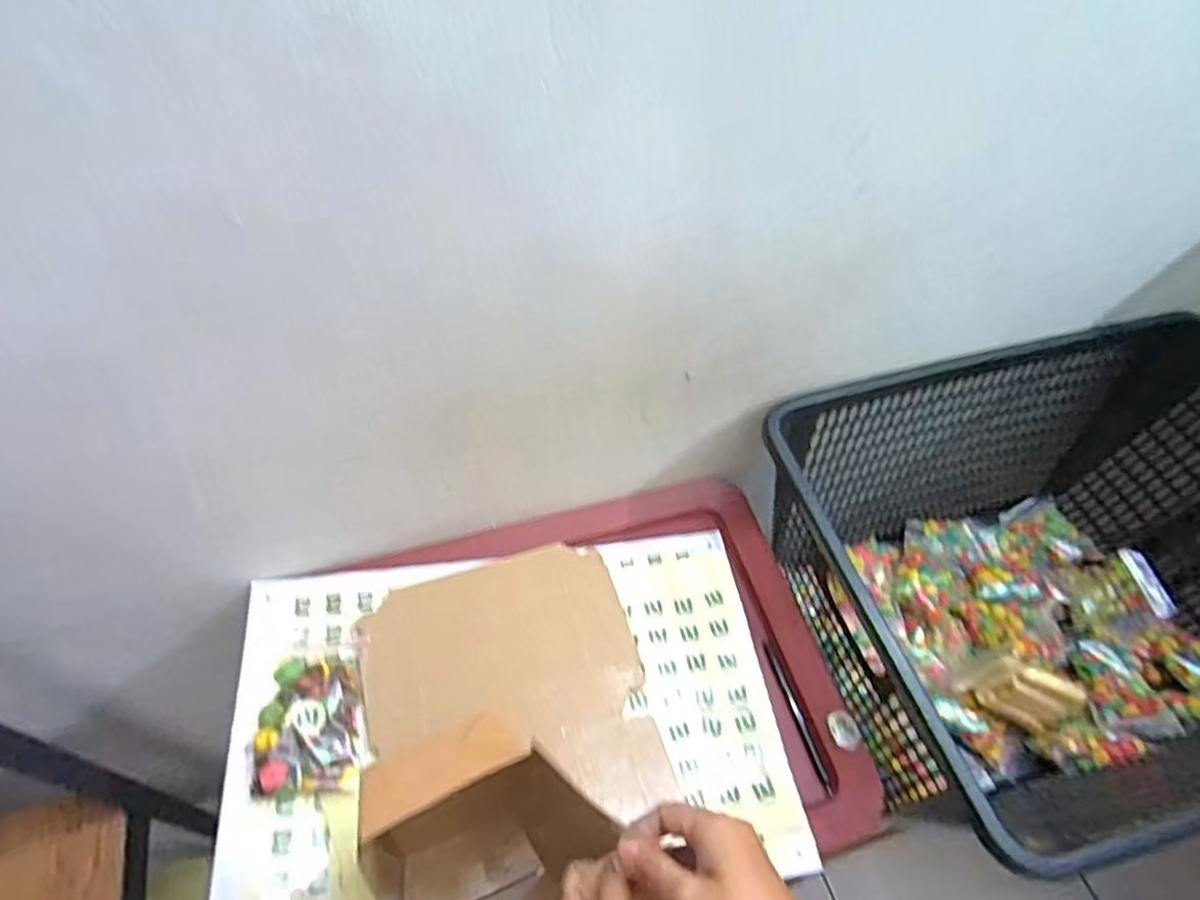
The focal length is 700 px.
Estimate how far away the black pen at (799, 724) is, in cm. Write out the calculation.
Opposite edges: (766, 639), (831, 794)
True size across the line of sight ~ 16.0 cm
Apparent size = sqrt((831 - 766)**2 + (794 - 639)**2) = 168 px
Distance from the camera = focal length * true size / apparent size = 700 * 16.0 / 168 = 66.7 cm
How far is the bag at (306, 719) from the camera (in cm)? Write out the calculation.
Opposite edges: (292, 656), (292, 800)
True size across the line of sight ~ 13.1 cm
Apparent size = 800 - 656 = 144 px
Distance from the camera = focal length * true size / apparent size = 700 * 13.1 / 144 = 63.7 cm
